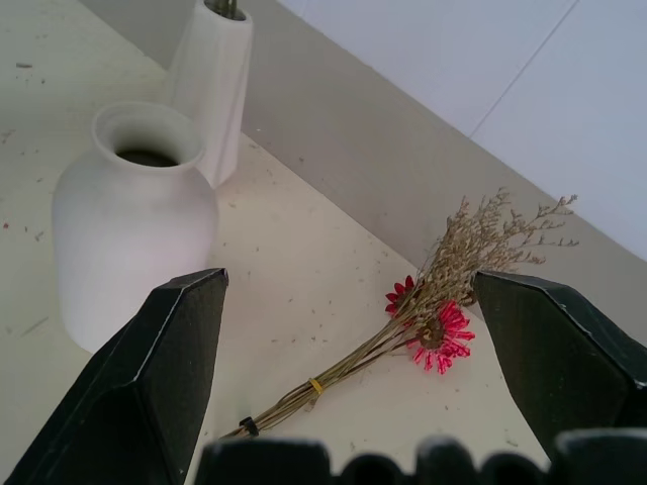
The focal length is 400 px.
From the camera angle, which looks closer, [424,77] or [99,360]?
[99,360]

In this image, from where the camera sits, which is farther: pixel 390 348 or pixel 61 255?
pixel 390 348

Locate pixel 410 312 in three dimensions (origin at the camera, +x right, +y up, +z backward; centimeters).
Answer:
(7.2, -5.6, -31.7)

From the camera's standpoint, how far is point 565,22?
0.574 meters

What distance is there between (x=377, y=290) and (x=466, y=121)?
453 mm

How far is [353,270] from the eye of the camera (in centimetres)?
39.5

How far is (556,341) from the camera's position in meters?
0.071

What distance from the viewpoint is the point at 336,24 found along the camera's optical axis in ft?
2.392

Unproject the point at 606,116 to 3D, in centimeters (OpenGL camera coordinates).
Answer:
(43.6, 19.1, -60.5)

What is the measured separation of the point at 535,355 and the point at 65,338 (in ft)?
0.858

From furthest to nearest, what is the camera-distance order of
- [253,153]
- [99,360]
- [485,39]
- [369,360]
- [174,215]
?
[485,39] → [253,153] → [369,360] → [174,215] → [99,360]

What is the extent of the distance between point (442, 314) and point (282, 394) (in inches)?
5.49

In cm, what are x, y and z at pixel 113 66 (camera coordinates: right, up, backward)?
(-23.8, 20.3, -45.7)

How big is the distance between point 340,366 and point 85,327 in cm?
16.5

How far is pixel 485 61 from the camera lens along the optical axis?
2.113 ft

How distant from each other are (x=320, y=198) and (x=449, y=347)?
21.8 centimetres

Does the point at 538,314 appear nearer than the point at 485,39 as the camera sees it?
Yes

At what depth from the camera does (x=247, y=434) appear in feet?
0.784

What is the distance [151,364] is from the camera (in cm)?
6.1

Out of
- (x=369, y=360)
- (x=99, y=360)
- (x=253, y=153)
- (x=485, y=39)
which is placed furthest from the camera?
(x=485, y=39)

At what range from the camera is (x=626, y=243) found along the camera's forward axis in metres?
0.670

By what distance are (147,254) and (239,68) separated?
179mm

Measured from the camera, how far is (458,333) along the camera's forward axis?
0.310m
